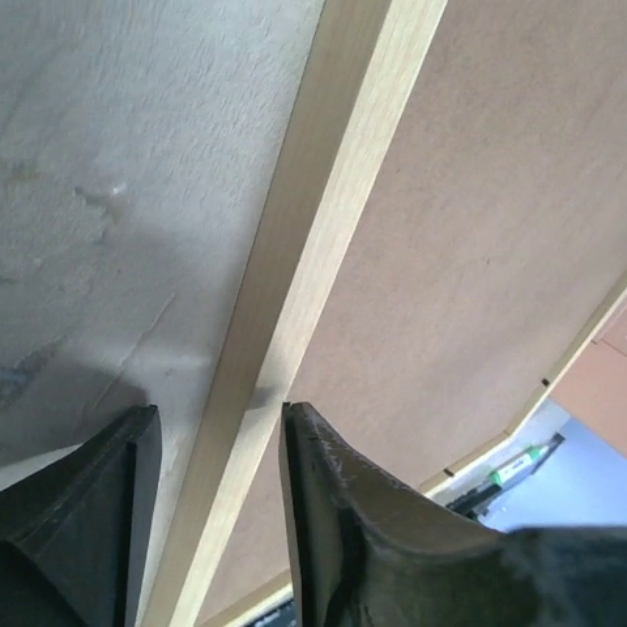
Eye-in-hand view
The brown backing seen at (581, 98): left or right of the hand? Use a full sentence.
To line up with the brown backing seen at (581, 98), the gripper must shift right.
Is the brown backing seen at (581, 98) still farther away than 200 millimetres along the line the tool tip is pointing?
no
